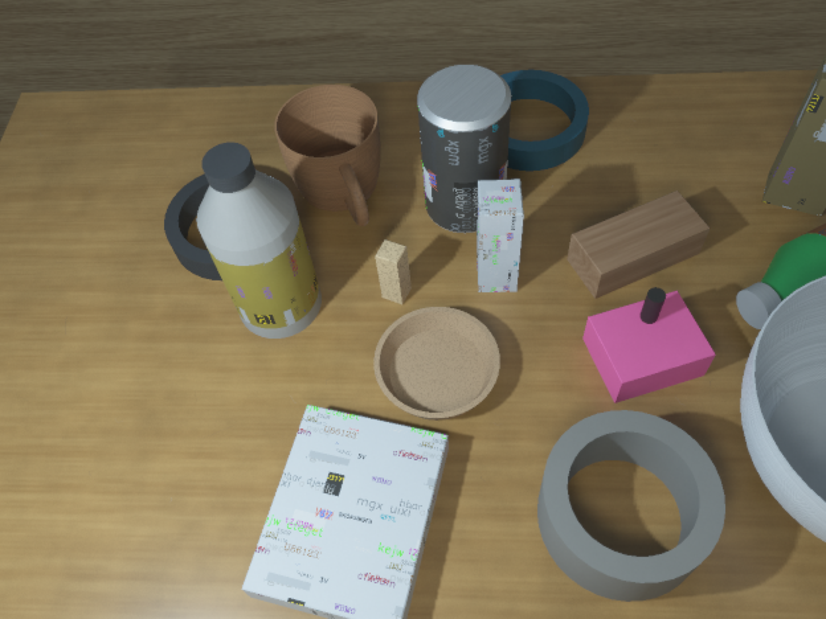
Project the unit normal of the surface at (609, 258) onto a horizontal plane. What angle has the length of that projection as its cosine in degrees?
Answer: 90
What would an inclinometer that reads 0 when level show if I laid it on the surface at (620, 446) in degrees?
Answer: 90
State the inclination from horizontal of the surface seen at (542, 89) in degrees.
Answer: 90
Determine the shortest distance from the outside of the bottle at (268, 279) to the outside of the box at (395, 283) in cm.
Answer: 5
